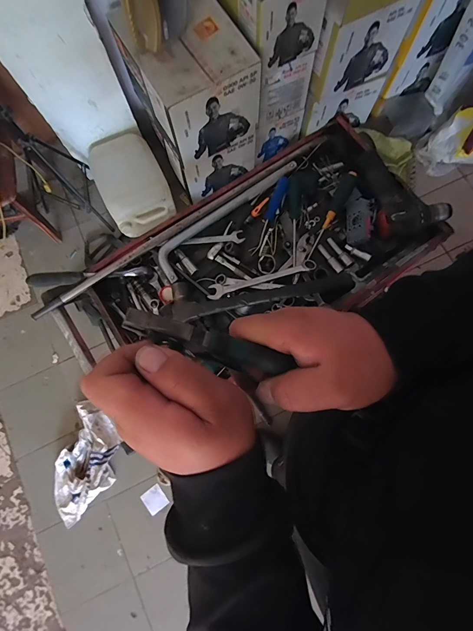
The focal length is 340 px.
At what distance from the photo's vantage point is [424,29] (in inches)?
51.57

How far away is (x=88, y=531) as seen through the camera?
4.447ft

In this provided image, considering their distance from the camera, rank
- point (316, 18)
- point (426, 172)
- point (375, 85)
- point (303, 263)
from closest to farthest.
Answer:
point (303, 263), point (316, 18), point (375, 85), point (426, 172)

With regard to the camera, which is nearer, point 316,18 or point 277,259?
point 277,259

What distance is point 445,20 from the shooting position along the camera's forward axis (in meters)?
1.302

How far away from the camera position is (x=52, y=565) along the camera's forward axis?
1.288 metres

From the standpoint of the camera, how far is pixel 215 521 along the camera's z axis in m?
0.237

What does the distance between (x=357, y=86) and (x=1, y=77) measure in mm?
1436

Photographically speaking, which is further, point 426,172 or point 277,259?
point 426,172

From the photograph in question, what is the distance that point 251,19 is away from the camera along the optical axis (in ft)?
3.430

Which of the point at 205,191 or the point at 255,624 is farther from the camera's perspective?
the point at 205,191

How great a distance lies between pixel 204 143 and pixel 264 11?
0.422 m

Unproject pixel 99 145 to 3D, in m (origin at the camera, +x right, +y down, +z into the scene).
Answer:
(-0.613, -0.758, 1.496)

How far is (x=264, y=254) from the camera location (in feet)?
2.413

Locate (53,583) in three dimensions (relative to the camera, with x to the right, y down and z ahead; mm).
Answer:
(-696, 1015, 1272)

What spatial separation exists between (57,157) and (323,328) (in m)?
1.756

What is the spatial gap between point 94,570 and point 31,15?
6.312 ft

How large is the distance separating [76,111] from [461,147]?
1679 mm

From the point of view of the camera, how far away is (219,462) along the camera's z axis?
226 millimetres

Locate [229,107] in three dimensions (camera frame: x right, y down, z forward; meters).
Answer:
(-0.025, -0.731, 1.178)

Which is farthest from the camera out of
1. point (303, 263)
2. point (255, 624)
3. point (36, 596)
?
point (36, 596)

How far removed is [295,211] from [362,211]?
5.55 inches

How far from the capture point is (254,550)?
0.238 m
